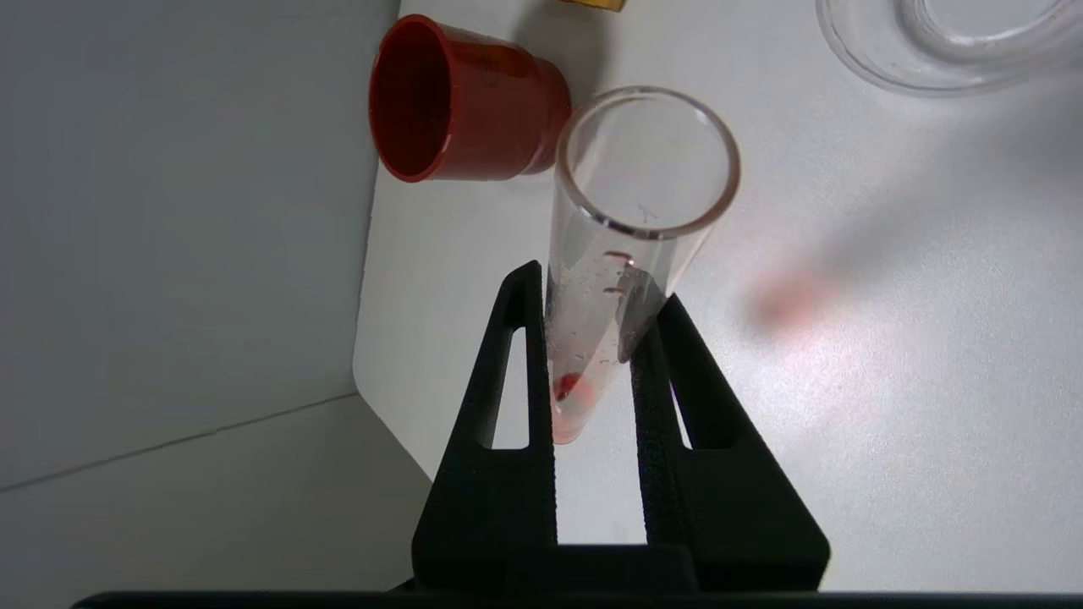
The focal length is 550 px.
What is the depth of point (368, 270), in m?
0.531
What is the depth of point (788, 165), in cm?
23.8
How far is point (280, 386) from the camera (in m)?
0.536
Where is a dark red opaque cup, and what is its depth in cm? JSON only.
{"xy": [468, 98], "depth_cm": 26.0}
